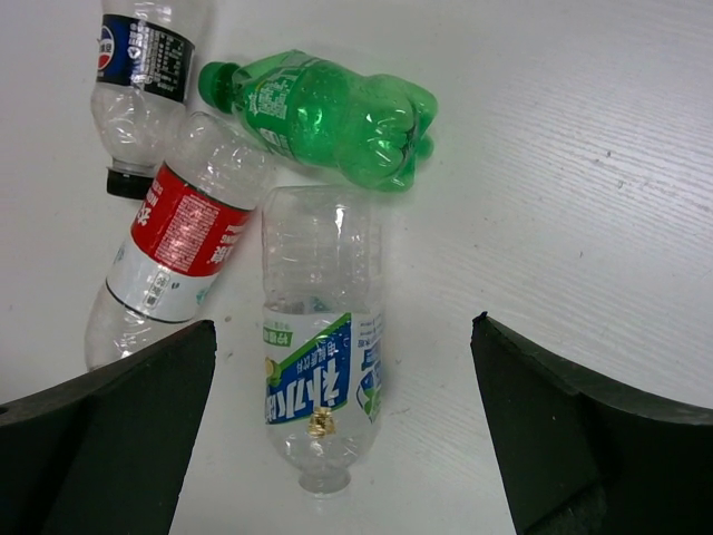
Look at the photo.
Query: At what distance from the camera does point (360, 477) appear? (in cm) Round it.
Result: 30
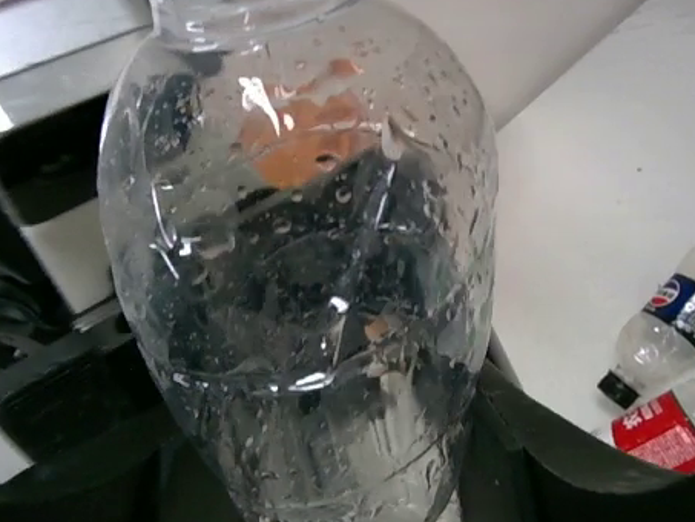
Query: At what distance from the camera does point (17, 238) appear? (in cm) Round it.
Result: 20
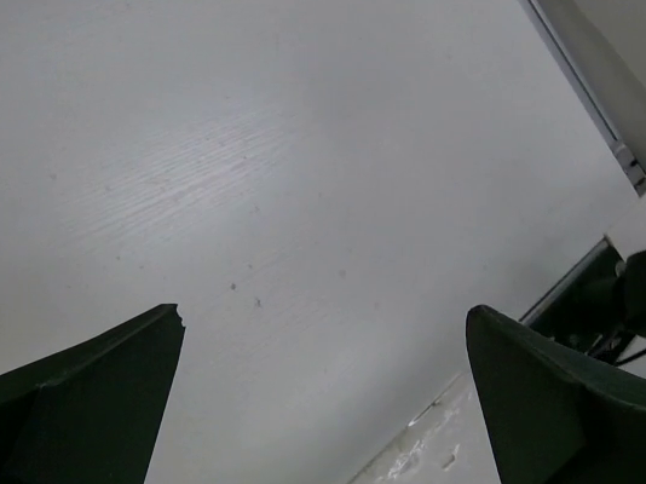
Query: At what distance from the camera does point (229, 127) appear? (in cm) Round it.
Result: 46
